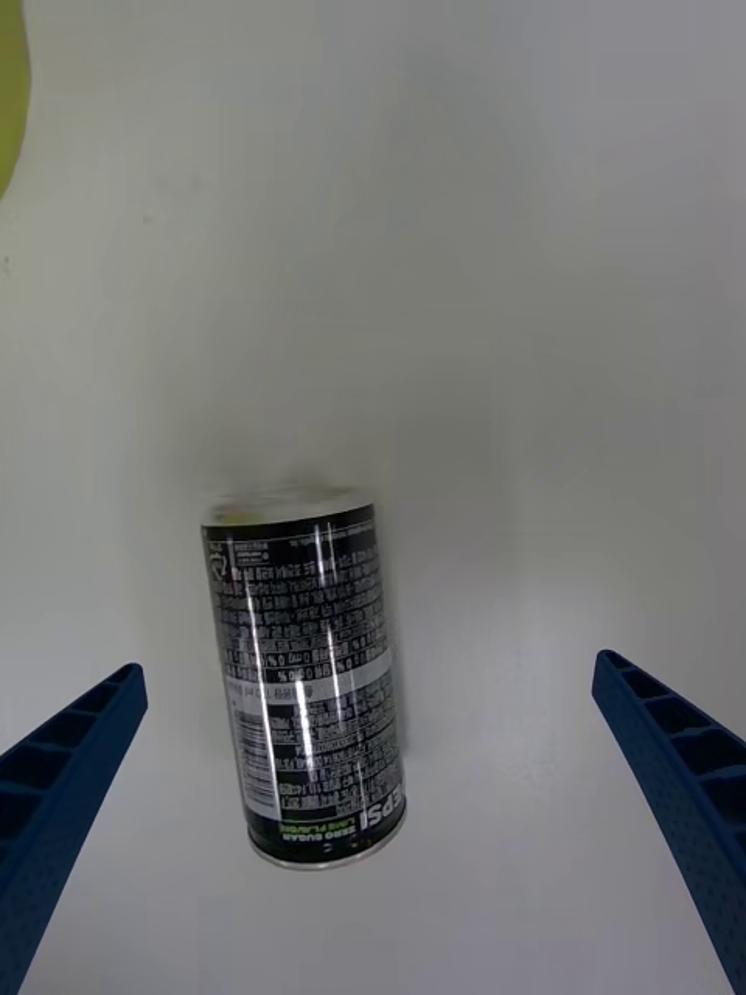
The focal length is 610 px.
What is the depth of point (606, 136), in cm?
18.5
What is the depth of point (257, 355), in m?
0.211
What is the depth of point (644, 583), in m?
0.199
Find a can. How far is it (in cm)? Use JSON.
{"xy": [308, 677], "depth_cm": 16.6}
